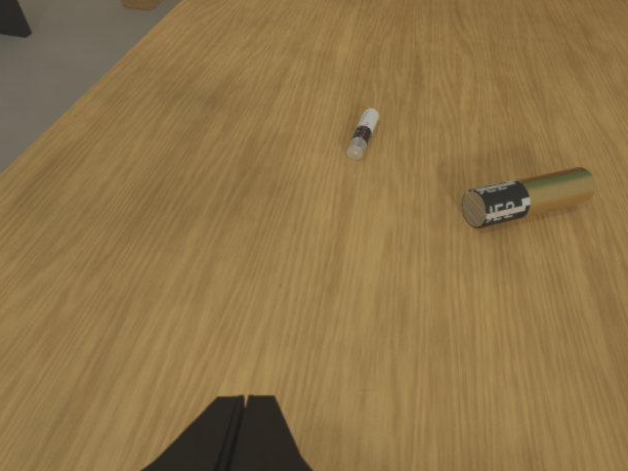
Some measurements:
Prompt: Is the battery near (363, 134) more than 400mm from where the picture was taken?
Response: No.

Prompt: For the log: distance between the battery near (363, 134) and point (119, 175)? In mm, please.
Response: 145mm.

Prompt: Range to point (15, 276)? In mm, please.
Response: 191mm.

